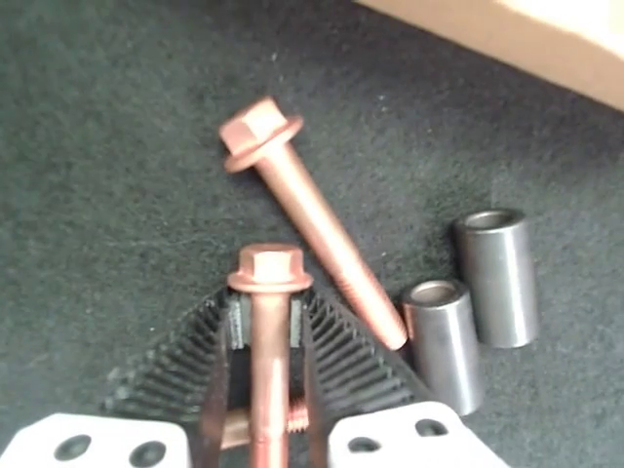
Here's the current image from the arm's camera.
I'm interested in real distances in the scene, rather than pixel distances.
distance from the point at column 403, row 79 to the point at column 400, row 156 is roughly 21 mm
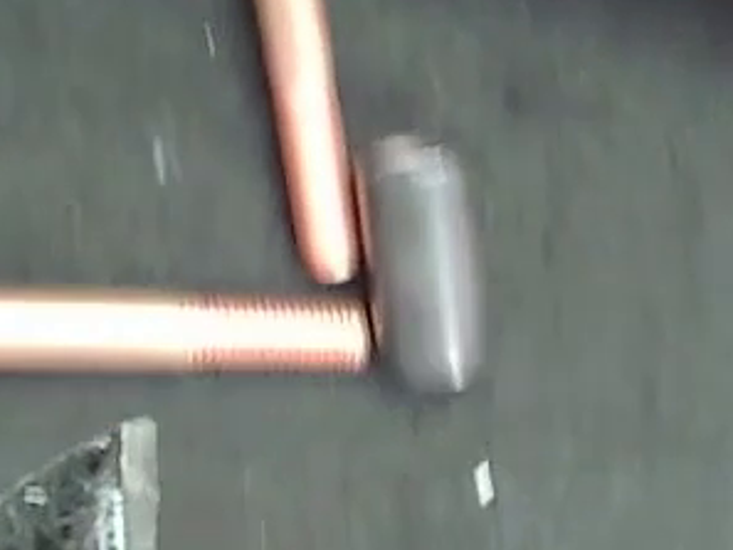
distance from the point at column 183, row 422 to the dark sleeve at column 423, row 260 is roughly 41 mm
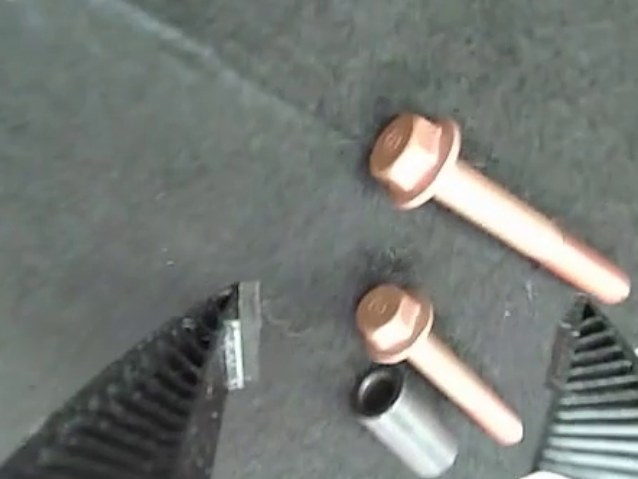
distance from the point at column 70, row 55 to the sleeve at column 407, row 419 is roughly 115 mm
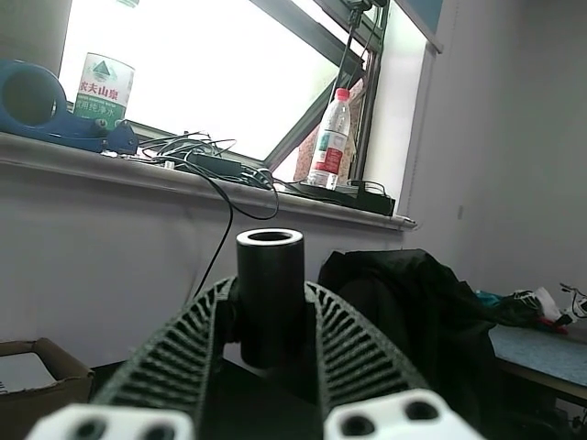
distance from the point at column 384, row 86 to the black sleeve at column 270, row 266 is roughly 1268 mm
